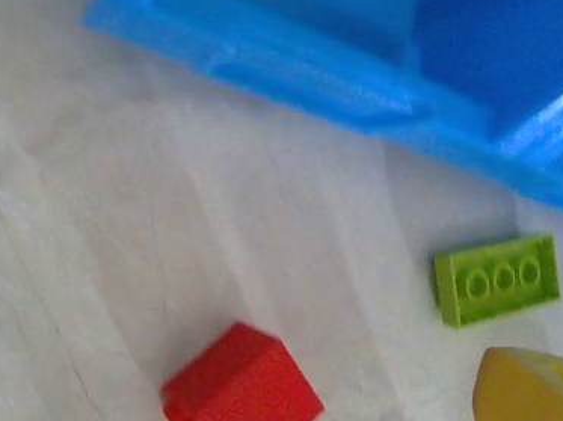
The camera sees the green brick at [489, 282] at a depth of 260 millimetres.
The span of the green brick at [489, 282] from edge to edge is 31 millimetres.
